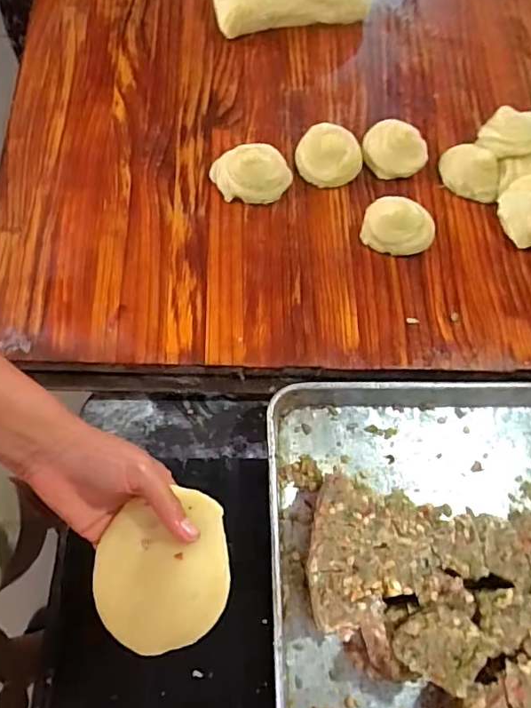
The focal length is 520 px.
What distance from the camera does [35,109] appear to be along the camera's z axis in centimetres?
66.7

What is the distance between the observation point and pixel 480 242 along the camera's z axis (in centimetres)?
64.4

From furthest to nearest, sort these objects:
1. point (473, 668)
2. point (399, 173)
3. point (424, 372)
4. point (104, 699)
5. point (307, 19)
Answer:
point (307, 19)
point (399, 173)
point (424, 372)
point (104, 699)
point (473, 668)

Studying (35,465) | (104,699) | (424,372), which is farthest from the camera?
(424,372)

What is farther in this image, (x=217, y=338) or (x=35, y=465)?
(x=217, y=338)

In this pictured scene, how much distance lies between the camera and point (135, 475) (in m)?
0.351

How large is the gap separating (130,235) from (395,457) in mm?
392

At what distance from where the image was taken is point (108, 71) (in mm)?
712

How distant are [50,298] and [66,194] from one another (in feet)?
0.421

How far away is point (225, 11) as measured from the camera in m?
0.715

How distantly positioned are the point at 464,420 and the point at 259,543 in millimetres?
266

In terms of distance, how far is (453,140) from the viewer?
2.270 ft

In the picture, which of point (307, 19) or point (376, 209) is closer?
point (376, 209)

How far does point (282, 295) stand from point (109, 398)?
0.229 metres

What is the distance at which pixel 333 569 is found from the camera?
1.532 ft

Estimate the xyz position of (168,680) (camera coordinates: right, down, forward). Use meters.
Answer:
(-0.091, 0.305, 0.474)

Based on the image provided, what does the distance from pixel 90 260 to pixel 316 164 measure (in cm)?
29.1

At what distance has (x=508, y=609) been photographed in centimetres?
46.8

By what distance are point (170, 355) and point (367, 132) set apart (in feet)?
1.260

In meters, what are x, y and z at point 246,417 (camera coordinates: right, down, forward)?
(-0.022, 0.073, 0.588)

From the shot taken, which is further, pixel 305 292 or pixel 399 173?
pixel 399 173

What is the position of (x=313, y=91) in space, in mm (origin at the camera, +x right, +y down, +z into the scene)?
(65, -353, 718)

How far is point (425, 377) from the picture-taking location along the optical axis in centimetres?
56.4
